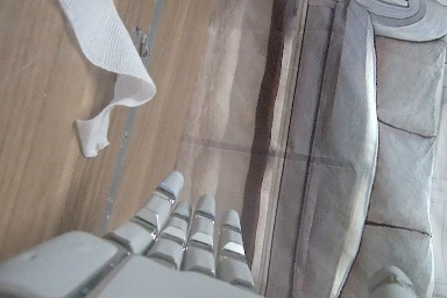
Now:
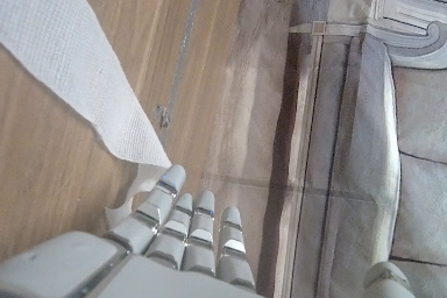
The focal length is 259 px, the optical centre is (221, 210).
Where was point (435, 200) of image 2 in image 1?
[409, 169]
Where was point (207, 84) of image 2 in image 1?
[190, 34]
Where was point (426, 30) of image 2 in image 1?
[407, 2]
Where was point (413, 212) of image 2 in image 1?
[389, 179]
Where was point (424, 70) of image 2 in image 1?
[404, 41]
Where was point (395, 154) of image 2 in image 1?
[374, 122]
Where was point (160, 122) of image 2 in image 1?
[139, 48]
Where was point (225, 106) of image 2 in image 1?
[207, 67]
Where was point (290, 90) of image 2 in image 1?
[274, 53]
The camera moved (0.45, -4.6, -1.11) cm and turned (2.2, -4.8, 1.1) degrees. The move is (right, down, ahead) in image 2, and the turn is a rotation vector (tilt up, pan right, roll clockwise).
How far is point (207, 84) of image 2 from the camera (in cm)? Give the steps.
In image 1: (190, 34)
Lens distortion: small, but non-square pixels can throw off triangulation
Estimated depth ~ 43.7 cm
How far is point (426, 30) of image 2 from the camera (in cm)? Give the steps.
In image 1: (407, 2)
Lens distortion: small, but non-square pixels can throw off triangulation
Estimated depth ~ 52.2 cm
